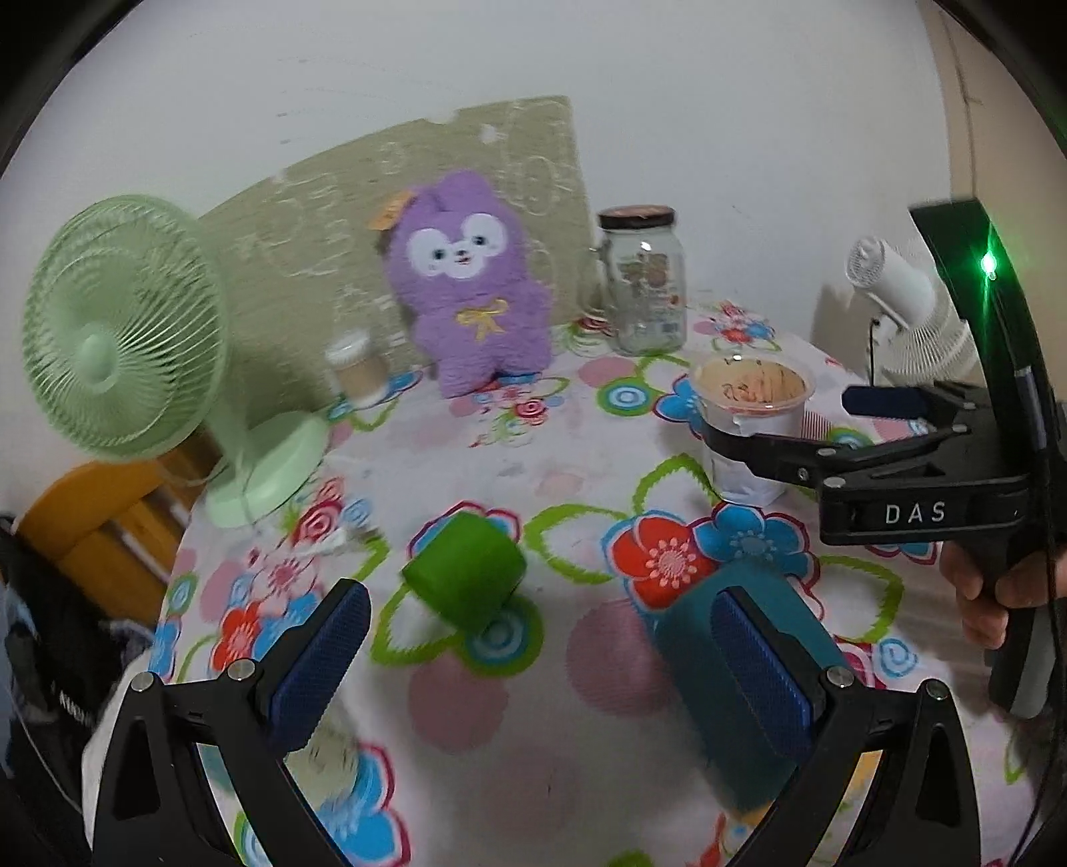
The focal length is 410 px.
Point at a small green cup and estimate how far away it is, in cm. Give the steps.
Position in the image: (468, 570)
Edges: (433, 538), (504, 604)
Apparent size = sqrt((504 - 433)^2 + (604 - 538)^2) = 97 px
Actual size ≈ 4.8 cm
Distance from the camera = focal length * actual size / apparent size = 410 * 4.8 / 97 = 20.3 cm
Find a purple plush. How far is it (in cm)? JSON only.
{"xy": [457, 248], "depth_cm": 32.7}
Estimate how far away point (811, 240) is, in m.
0.498
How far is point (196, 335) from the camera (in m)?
0.202
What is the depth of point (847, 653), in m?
0.145
